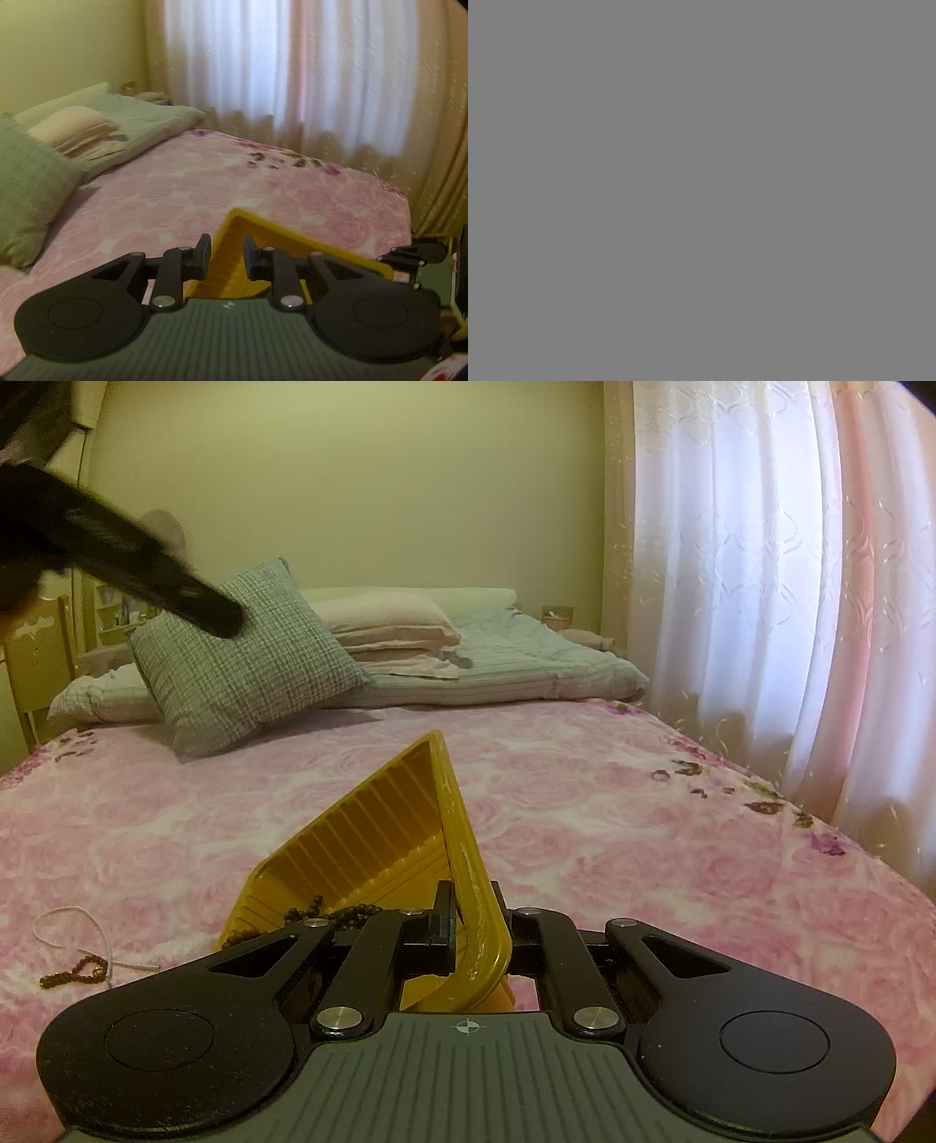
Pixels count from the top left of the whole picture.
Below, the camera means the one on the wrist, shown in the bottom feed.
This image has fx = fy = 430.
[INFO] which farther the yellow ribbed tray at x=374, y=827 vs the grey checked cushion at x=247, y=662: The grey checked cushion
[INFO] which farther the folded blanket at x=515, y=662 vs the spot at x=158, y=485: The spot at x=158, y=485
[INFO] which farther the spot at x=435, y=585 vs the spot at x=716, y=718: The spot at x=435, y=585
[INFO] which farther the spot at x=282, y=693 vs the spot at x=355, y=972: The spot at x=282, y=693
[INFO] which farther the spot at x=683, y=747 vs the spot at x=749, y=856: The spot at x=683, y=747
[INFO] distance between the spot at x=749, y=856 and the folded blanket at x=515, y=662: 0.706 m
[INFO] Distance (the grey checked cushion at x=247, y=662, the spot at x=683, y=747): 0.808 m
